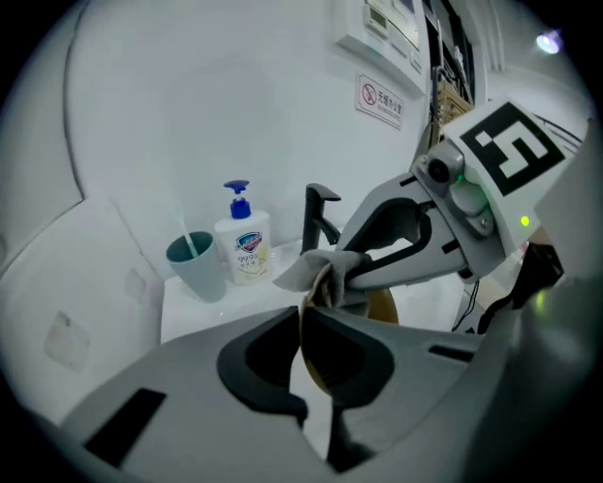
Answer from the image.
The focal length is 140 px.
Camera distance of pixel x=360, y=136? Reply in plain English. Pixel x=360, y=136 lies at roughly 35.1 cm from the camera.
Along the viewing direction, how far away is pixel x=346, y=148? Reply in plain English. The distance from the camera to pixel x=346, y=148 comes out to 35.4 cm.
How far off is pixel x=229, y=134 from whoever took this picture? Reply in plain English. The distance between the lens and pixel x=229, y=134 is 22.5 cm.
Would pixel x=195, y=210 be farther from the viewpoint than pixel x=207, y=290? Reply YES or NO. YES
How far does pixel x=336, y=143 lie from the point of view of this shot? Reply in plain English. The z-distance from the camera to pixel x=336, y=143 is 33.6 cm.
